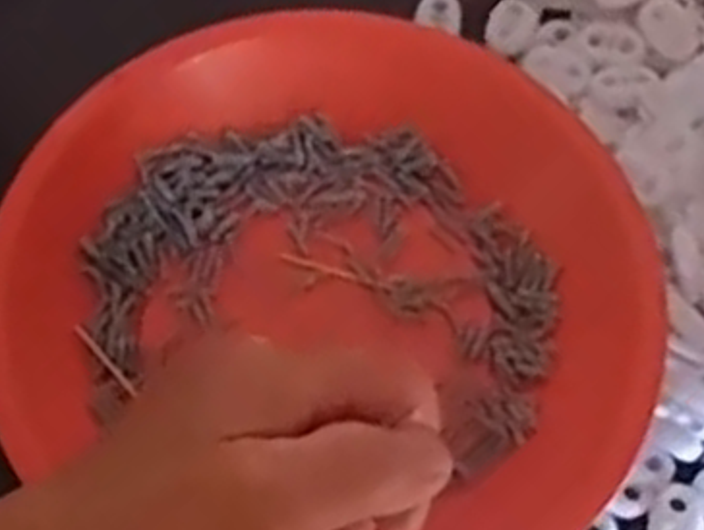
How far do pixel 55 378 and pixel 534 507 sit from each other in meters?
0.144

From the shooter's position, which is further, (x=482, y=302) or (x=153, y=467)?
(x=482, y=302)

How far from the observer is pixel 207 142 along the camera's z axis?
43.6cm

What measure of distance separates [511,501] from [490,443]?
0.025 metres

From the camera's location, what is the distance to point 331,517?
0.296 m

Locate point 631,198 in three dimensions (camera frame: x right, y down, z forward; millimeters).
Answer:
(83, -20, 412)

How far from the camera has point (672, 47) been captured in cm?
45.6

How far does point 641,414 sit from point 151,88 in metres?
0.182

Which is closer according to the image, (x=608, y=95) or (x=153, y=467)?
(x=153, y=467)

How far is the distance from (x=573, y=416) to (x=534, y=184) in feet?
0.259

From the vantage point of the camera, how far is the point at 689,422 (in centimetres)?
39.7

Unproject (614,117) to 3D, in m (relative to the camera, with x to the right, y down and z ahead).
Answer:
(0.084, -0.047, 0.449)

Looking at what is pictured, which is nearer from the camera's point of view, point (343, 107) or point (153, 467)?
point (153, 467)

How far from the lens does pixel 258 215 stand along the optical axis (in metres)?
0.432

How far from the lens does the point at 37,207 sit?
41.1 centimetres

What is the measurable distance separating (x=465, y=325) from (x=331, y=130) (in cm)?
7.8

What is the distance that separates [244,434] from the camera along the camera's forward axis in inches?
11.70

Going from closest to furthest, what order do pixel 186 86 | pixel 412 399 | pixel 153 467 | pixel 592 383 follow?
pixel 153 467, pixel 412 399, pixel 592 383, pixel 186 86

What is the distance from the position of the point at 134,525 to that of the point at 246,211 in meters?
0.163

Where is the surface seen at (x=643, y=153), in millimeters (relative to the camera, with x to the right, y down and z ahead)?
(89, -34, 426)

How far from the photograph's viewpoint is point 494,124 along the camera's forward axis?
43.4cm

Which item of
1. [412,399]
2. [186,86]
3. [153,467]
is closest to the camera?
[153,467]

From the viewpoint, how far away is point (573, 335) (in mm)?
410
